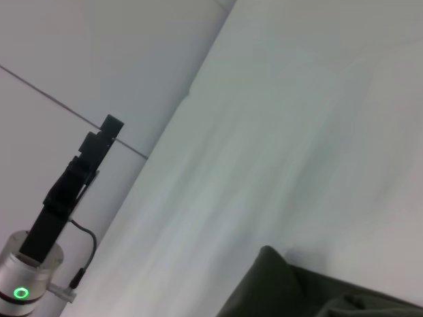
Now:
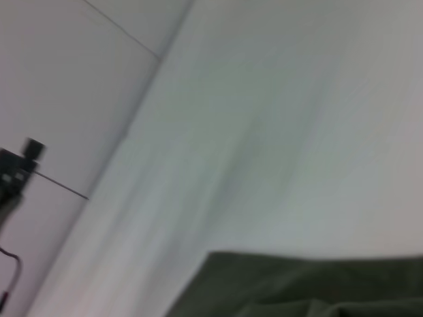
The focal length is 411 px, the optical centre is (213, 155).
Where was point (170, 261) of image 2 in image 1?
[246, 255]
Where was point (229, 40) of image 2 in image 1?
[317, 1]
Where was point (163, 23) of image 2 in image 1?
out of view
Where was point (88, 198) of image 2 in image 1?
[147, 158]
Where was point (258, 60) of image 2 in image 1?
[357, 34]
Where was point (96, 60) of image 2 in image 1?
[161, 11]
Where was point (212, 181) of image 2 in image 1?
[297, 173]
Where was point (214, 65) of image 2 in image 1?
[296, 30]
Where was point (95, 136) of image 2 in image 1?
[157, 94]
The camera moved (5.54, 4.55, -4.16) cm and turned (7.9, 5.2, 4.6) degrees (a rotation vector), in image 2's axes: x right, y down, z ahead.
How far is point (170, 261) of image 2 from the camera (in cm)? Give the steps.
Match in image 1: (246, 255)
Lens distortion: small
Corrected for the turn = (246, 255) rotated by (-7.9, -5.2, -4.6) degrees = (220, 315)
Shift in y = 315 - 261 = 54 px
Pixels from centre = 315 - 155 = 160 px
Depth = (focal length * move down - pixels from centre * move ahead) / shift = (411 * 4.55 - 160 * (-4.16)) / 54 = (1870.05 - (-665.6)) / 54 = 2535.65 / 54 = 47.0 cm
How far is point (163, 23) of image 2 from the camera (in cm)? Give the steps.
Match in image 1: out of view, so can't triangulate
Depth ≈ 104.3 cm
